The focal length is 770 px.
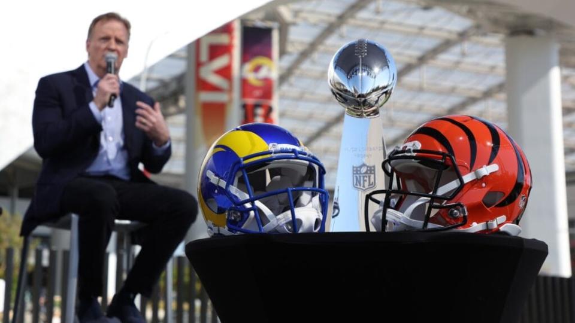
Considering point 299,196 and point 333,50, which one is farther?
point 333,50

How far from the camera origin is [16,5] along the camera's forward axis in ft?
16.8

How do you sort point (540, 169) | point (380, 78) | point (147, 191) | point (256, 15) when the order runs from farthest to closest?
point (256, 15)
point (540, 169)
point (147, 191)
point (380, 78)

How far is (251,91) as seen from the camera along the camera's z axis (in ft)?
43.6

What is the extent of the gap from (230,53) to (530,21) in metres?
4.79

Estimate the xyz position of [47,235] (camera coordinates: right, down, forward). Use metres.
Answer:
(-10.39, 3.22, 33.28)

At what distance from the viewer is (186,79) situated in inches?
509

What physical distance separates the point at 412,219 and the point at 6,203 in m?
31.1

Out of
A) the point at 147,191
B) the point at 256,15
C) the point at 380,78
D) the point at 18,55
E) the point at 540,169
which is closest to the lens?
the point at 380,78

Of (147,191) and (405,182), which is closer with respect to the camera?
(405,182)

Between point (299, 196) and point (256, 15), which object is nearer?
point (299, 196)

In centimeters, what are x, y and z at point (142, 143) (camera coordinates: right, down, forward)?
(-52, -6, 276)

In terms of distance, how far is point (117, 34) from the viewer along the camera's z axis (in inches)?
110

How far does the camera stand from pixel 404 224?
4.53 feet

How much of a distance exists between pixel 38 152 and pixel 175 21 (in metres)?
3.40

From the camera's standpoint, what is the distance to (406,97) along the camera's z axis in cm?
2491

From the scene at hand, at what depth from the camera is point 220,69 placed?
12.6m

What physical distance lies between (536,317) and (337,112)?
74.5 feet

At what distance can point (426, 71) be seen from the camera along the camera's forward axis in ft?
73.2

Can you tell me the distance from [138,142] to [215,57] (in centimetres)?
1005

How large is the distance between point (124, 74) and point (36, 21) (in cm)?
71

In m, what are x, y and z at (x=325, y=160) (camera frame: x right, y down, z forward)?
(1.62, -0.06, 32.72)

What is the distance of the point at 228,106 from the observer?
12406mm
